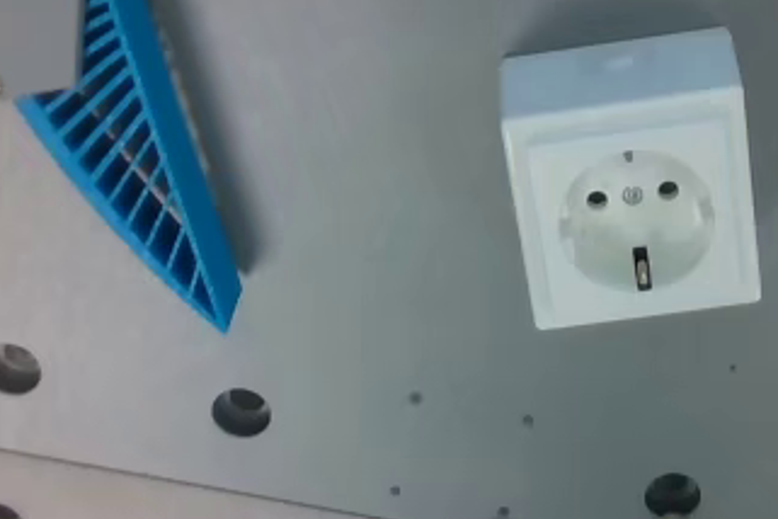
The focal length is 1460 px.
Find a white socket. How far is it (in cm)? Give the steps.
Pixel: (621, 134)
Edges: (612, 44), (650, 313)
Apparent size = √((650 - 612)² + (313 - 44)²) = 272 px
Physical size ≈ 7.3 cm
Distance from the camera = focal length · physical size / apparent size = 1460 · 7.3 / 272 = 39.2 cm
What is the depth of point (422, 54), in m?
0.403
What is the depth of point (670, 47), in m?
0.389
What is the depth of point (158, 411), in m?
0.460
